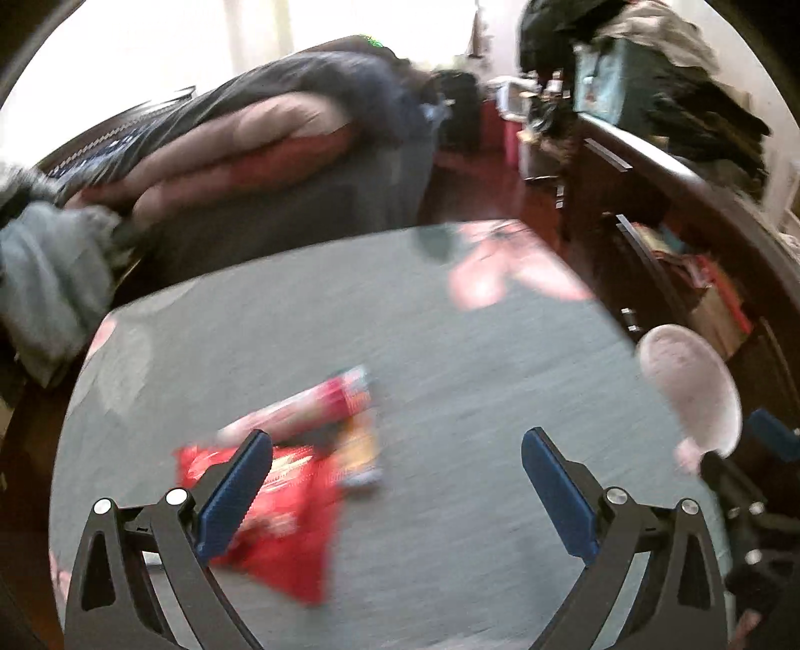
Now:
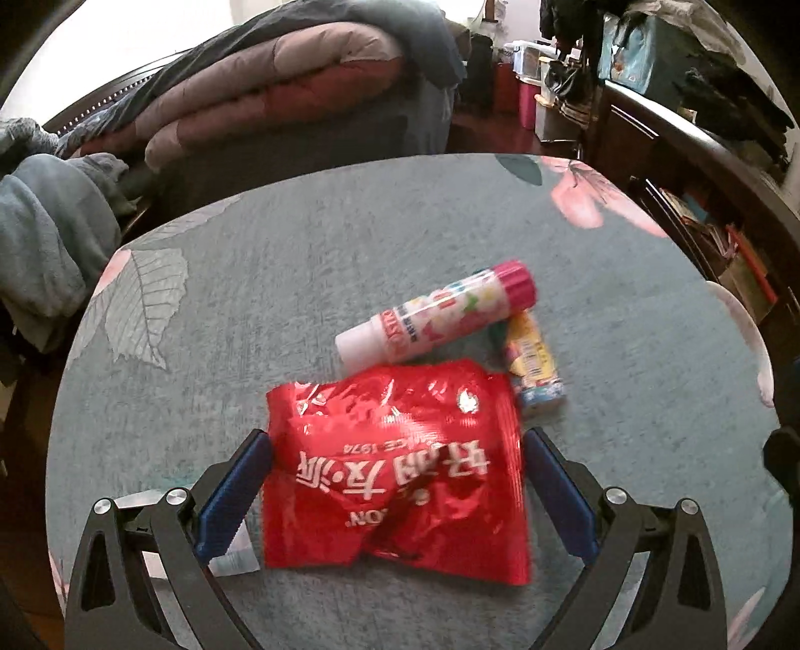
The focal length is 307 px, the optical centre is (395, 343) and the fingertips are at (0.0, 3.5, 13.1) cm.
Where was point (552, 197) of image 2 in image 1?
[453, 276]
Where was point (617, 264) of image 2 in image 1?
[498, 345]
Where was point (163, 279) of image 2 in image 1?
[138, 353]
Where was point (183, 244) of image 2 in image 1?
[153, 323]
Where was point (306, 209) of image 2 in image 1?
[243, 298]
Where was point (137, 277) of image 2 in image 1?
[120, 347]
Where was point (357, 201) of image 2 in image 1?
[280, 292]
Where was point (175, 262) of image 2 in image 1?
[146, 339]
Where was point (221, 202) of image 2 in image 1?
[184, 284]
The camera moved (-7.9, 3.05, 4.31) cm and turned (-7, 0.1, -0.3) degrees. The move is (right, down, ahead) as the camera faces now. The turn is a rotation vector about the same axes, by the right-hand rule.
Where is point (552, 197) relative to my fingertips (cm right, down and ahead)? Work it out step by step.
Same point in image 1: (453, 276)
Lens distortion: too large to triangulate
Estimated depth ≈ 21.4 cm
Right of the camera ≈ 13.3 cm
Down from the camera ≈ -12.4 cm
Offset = (right, down, depth) - fingertips = (13.3, -12.4, 21.4) - (0.0, 3.5, 13.1) = (13.3, -15.9, 8.3) cm
Would the fingertips close on that exact spot? no
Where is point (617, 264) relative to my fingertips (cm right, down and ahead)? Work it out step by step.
Same point in image 1: (498, 345)
Lens distortion: too large to triangulate
Estimated depth ≈ 16.8 cm
Right of the camera ≈ 15.5 cm
Down from the camera ≈ -5.5 cm
Offset = (right, down, depth) - fingertips = (15.5, -5.5, 16.8) - (0.0, 3.5, 13.1) = (15.5, -9.0, 3.7) cm
Would the fingertips close on that exact spot? no
